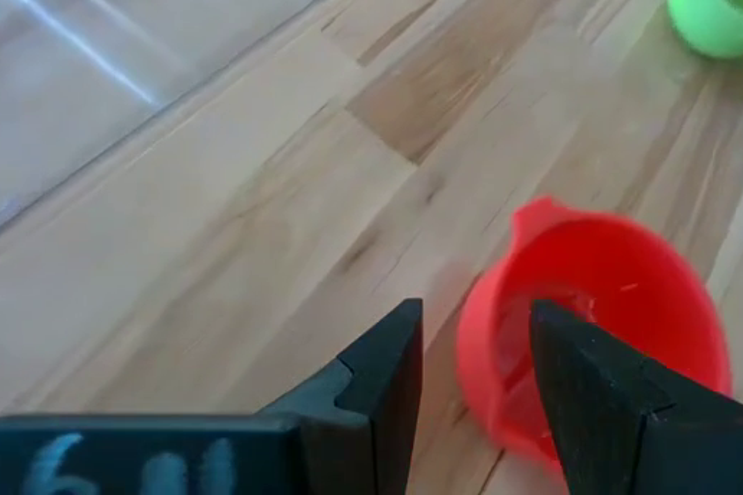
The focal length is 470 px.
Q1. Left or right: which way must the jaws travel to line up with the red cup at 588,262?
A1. Right

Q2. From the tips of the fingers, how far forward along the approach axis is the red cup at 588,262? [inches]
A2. 1.9 in

